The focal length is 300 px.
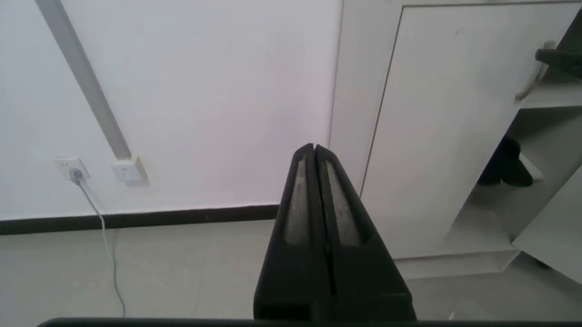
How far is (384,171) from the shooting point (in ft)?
1.535

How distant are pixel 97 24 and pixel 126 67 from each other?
0.263 feet

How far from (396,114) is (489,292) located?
0.642 metres

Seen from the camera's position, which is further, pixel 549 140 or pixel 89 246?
pixel 89 246

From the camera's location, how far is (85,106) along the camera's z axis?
58.9 cm

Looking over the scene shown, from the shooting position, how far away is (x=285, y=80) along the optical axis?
0.598m

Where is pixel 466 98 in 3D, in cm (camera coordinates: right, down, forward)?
(23.9, -9.2, 39.5)

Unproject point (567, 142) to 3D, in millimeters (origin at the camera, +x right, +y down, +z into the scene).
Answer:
(515, -46, 540)

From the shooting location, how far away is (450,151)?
45.6 cm

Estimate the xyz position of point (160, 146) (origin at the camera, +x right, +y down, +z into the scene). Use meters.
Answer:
(-0.291, -0.046, 0.668)

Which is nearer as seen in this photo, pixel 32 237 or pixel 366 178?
pixel 366 178

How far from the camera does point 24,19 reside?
488 millimetres

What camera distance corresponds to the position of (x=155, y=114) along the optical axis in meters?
0.619

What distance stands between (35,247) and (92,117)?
45.0cm

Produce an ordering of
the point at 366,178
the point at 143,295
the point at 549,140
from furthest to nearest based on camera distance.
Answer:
the point at 143,295 > the point at 549,140 > the point at 366,178

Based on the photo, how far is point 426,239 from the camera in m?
0.629

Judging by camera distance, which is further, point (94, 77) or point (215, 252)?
point (215, 252)

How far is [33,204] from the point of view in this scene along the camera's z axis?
0.741m

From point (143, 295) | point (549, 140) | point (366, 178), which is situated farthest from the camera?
point (143, 295)

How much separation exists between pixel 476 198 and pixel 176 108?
0.766 metres

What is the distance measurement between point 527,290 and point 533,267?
7.9cm

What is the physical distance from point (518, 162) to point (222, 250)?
72.3 centimetres

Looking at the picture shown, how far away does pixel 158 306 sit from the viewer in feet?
2.277
